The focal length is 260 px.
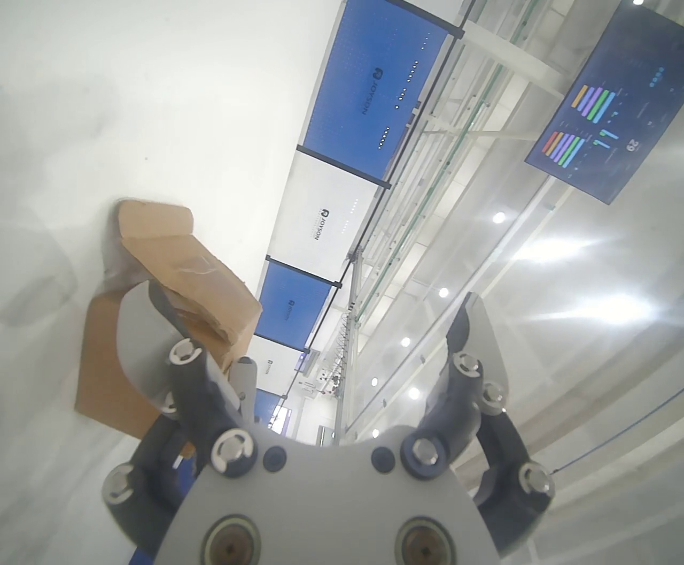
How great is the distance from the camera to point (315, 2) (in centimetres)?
26.5

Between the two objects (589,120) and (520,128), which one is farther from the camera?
(520,128)

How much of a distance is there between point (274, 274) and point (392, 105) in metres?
2.411

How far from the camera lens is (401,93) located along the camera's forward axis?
243.0 cm

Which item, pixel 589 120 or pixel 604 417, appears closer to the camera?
pixel 589 120

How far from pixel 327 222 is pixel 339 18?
1.941 m

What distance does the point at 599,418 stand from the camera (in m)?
3.294

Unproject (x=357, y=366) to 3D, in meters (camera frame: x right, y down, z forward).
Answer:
(0.759, 2.544, 7.720)

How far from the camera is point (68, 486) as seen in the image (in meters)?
0.169

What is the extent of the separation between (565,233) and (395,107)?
3.479 metres

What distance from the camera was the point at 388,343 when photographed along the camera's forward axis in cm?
694.0

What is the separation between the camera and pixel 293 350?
13.806 feet

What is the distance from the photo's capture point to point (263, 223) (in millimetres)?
453

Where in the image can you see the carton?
(180,261)

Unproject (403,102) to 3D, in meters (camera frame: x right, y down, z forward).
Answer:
(0.705, -1.770, 2.463)

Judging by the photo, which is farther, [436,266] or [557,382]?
[436,266]

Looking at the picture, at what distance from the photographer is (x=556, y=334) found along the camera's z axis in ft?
13.003

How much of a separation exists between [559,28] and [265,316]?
17.691 feet
